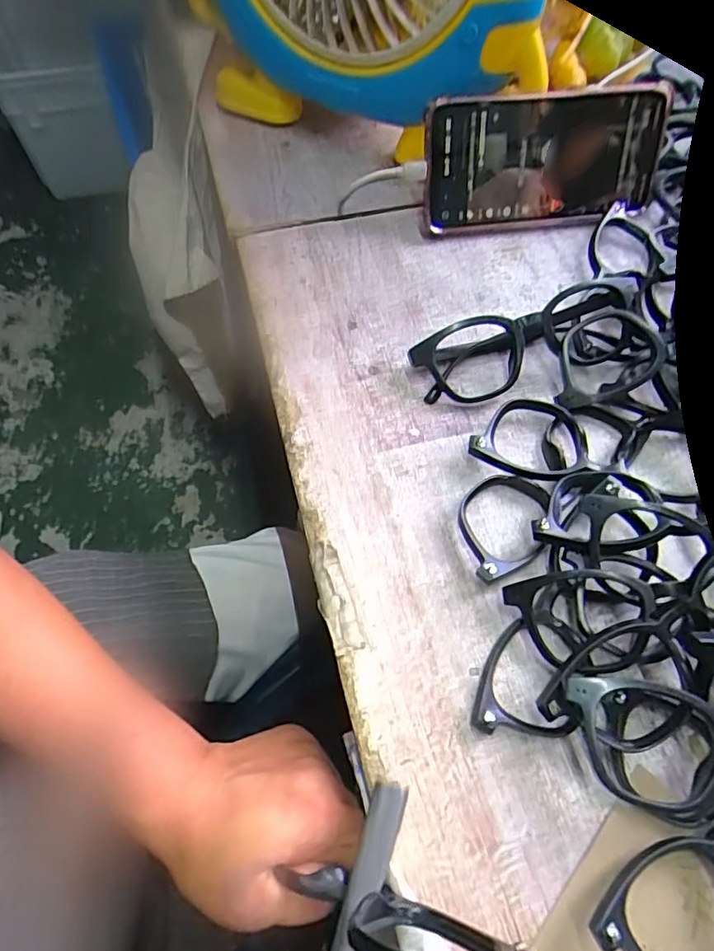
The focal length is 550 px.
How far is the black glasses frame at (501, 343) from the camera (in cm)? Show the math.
Opposite edges: (412, 367), (633, 285)
Physical size across the line of sight ≈ 14.1 cm
Size in the image = √((633 − 412)² + (367 − 285)²) = 236 px
Distance = focal length × physical size / size in the image = 550 × 14.1 / 236 = 32.9 cm
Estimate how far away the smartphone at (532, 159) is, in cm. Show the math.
Opposite edges: (426, 170), (661, 150)
Physical size across the line of sight ≈ 15.8 cm
Size in the image = √((661 − 426)² + (170 − 150)²) = 236 px
Distance = focal length × physical size / size in the image = 550 × 15.8 / 236 = 36.8 cm
